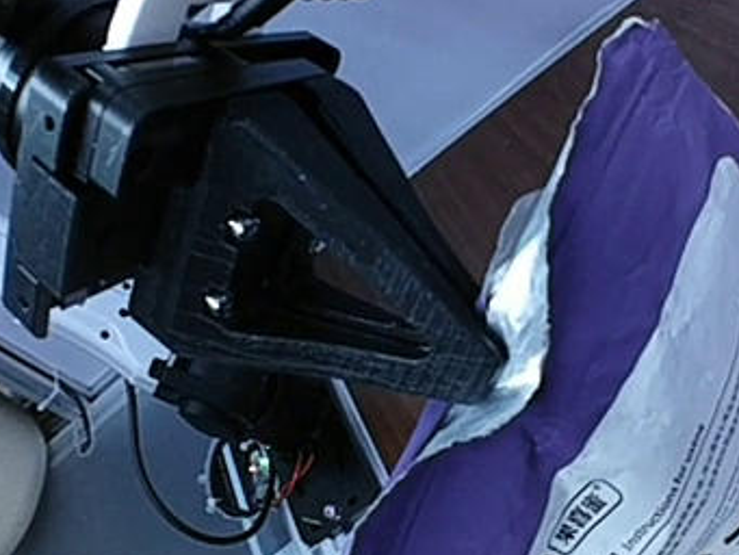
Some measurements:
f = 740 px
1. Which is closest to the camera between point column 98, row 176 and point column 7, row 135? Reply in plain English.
point column 98, row 176
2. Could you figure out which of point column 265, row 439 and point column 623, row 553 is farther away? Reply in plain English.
I'd go with point column 265, row 439.
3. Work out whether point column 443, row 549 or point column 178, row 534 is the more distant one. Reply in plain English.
My answer is point column 178, row 534.
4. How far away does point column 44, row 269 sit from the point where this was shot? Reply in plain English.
I'd estimate 0.145m.
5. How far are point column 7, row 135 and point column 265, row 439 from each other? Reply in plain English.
Close to 0.385m.
